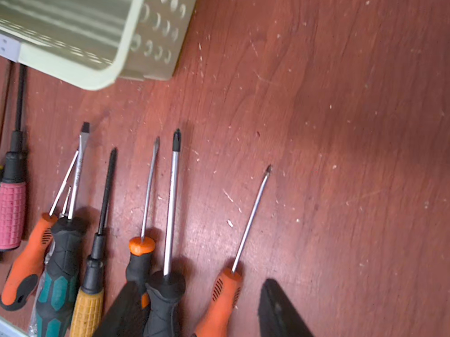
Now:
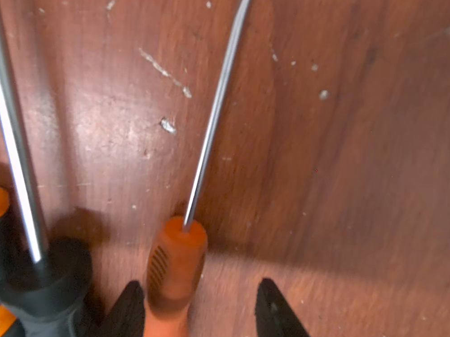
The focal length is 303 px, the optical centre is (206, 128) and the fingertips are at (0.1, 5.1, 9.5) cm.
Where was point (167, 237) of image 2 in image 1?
[224, 274]
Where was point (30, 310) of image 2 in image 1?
[161, 293]
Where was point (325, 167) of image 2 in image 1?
[299, 254]
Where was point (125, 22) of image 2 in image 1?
[219, 178]
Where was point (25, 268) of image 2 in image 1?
[158, 277]
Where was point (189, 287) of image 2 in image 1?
[231, 304]
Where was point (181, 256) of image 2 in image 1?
[230, 286]
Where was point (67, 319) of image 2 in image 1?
[172, 307]
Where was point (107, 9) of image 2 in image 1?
[213, 173]
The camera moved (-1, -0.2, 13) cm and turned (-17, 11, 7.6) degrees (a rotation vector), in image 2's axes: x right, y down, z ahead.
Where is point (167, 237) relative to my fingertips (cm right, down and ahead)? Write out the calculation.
Same point in image 1: (224, 274)
Lens distortion: small, but non-square pixels can throw off triangulation
Depth by eye ~ 9.2 cm
Right of the camera ~ -1.2 cm
Down from the camera ~ 3.1 cm
Offset = (right, down, depth) - fingertips = (-1.2, 3.1, 9.2) - (0.1, 5.1, 9.5) = (-1.3, -2.0, -0.3) cm
Between the fingers? no
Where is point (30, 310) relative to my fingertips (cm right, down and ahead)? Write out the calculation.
Same point in image 1: (161, 293)
Lens distortion: small, but non-square pixels can throw off triangulation
Depth by eye ~ 9.4 cm
Right of the camera ~ -5.5 cm
Down from the camera ~ 5.3 cm
Offset = (right, down, depth) - fingertips = (-5.5, 5.3, 9.4) - (0.1, 5.1, 9.5) = (-5.6, 0.2, -0.1) cm
Between the fingers? no
